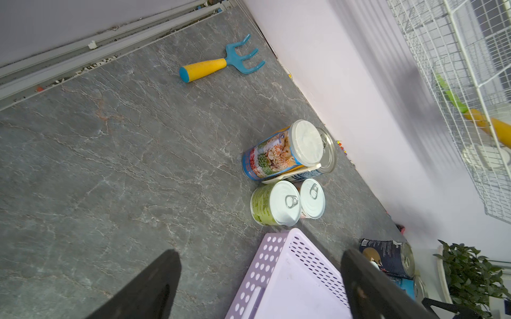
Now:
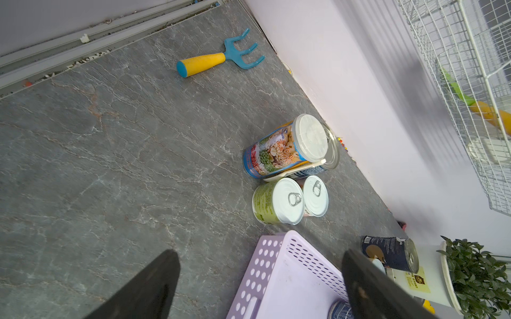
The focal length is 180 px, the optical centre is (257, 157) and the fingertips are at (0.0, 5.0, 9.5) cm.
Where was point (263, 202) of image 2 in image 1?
[260, 204]
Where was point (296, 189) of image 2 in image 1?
[293, 192]
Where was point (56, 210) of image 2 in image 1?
[65, 208]
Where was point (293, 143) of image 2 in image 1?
[290, 148]
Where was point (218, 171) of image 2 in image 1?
[218, 173]
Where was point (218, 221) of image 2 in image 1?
[216, 222]
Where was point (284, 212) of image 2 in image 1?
[281, 214]
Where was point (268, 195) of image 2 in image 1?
[266, 197]
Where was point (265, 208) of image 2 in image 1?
[263, 210]
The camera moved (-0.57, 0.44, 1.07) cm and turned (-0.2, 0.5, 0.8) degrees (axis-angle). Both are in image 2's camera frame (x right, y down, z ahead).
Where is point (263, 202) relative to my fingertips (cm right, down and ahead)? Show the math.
Same point in image 1: (260, 204)
Lens distortion: small
Without the rotation = (260, 204) rotated by (0.2, -0.5, -0.8) degrees = (259, 203)
Shift in x = 259 - 263 = -4 px, too small to triangulate
Depth ~ 30.9 cm
Right of the camera ~ 1.0 cm
Down from the camera ~ 7.3 cm
From the fingertips = (right, down, depth) - fingertips = (1.0, 7.3, 30.9) - (0.0, 5.0, 9.5) = (1.0, 2.3, 21.4) cm
Would closing now pinch that exact spot? no
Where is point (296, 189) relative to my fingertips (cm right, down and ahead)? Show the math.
Same point in image 1: (293, 192)
Lens distortion: small
Without the rotation = (293, 192) rotated by (0.2, -0.5, -0.8) degrees = (292, 191)
Shift in x = 292 - 296 = -4 px, too small to triangulate
Depth ~ 32.7 cm
Right of the camera ~ 7.2 cm
Down from the camera ~ 5.6 cm
From the fingertips = (right, down, depth) - fingertips = (7.2, 5.6, 32.7) - (0.0, 5.0, 9.5) = (7.2, 0.6, 23.2) cm
Would closing now pinch that exact spot? no
